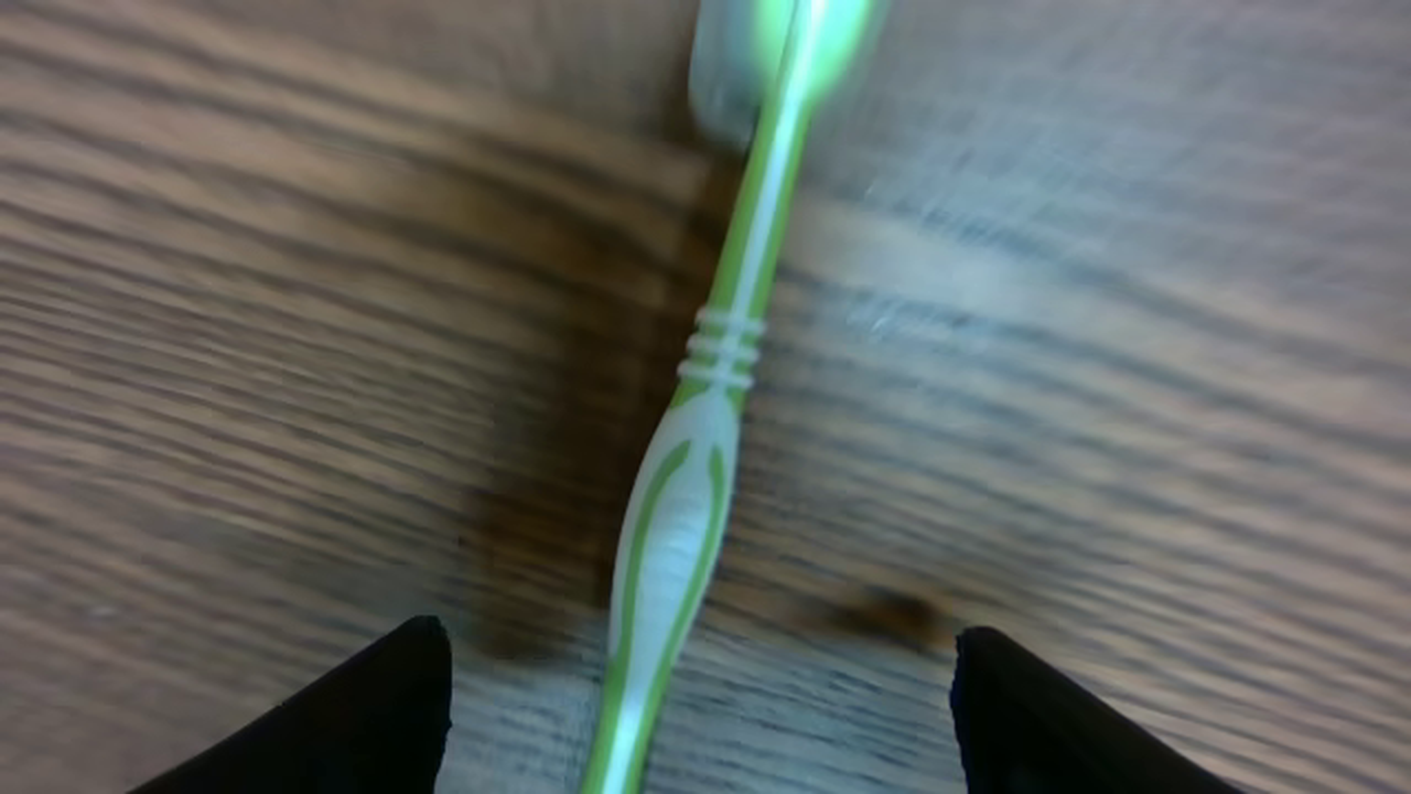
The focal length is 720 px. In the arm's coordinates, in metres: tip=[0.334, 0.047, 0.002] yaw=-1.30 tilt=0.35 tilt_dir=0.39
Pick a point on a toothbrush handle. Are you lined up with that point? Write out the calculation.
Toothbrush handle: at (673, 526)
Where the gripper would land: (705, 620)
Offset right in the picture ~ -0.003 m
Offset up in the picture ~ 0.019 m
Picture right, in the arm's axes = (cos(yaw), sin(yaw)) = (cos(-1.30), sin(-1.30)) = (0.267, -0.964)
Picture up, in the arm's axes = (-sin(yaw), cos(yaw)) = (0.964, 0.267)
Move = offset right * picture right + offset up * picture up = -0.003 * (0.267, -0.964) + 0.019 * (0.964, 0.267) = (0.018, 0.008) m
Target = tip + move = (0.334, 0.047) + (0.018, 0.008) = (0.352, 0.055) m
Distance to move = sqrt(0.018**2 + 0.008**2) = 0.01970 m
Lined up (within 0.02 m)? 0.01970 < 0.02, so yes
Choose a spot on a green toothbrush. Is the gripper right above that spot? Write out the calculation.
Green toothbrush: at (805, 34)
Where the gripper would land: (705, 620)
Offset right in the picture ~ 0.012 m
Offset up in the picture ~ 0.077 m
Picture right, in the arm's axes = (cos(yaw), sin(yaw)) = (cos(-1.30), sin(-1.30)) = (0.267, -0.964)
Picture up, in the arm's axes = (-sin(yaw), cos(yaw)) = (0.964, 0.267)
Move = offset right * picture right + offset up * picture up = 0.012 * (0.267, -0.964) + 0.077 * (0.964, 0.267) = (0.077, 0.009) m
Target = tip + move = (0.334, 0.047) + (0.077, 0.009) = (0.411, 0.056) m
Distance to move = sqrt(0.077**2 + 0.009**2) = 0.078 m
Lined up (within 0.02 m)? 0.078 >= 0.02, so no
